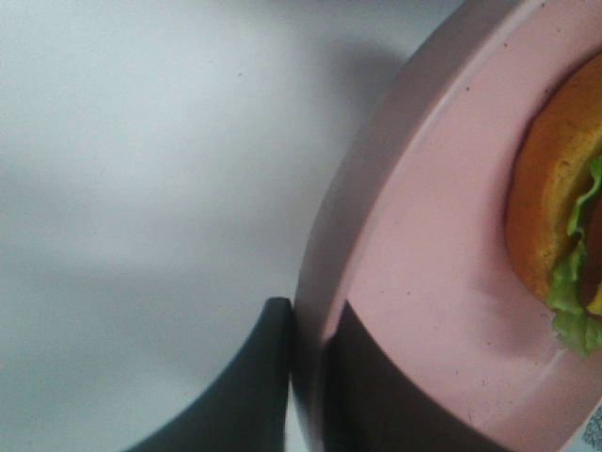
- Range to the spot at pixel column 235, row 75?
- approximately 19.8 centimetres
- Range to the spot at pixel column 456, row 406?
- approximately 16.9 centimetres
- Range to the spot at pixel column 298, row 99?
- approximately 21.8 centimetres
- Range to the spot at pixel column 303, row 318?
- approximately 10.1 centimetres
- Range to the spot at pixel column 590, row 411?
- approximately 18.2 centimetres
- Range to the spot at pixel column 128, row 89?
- approximately 17.6 centimetres
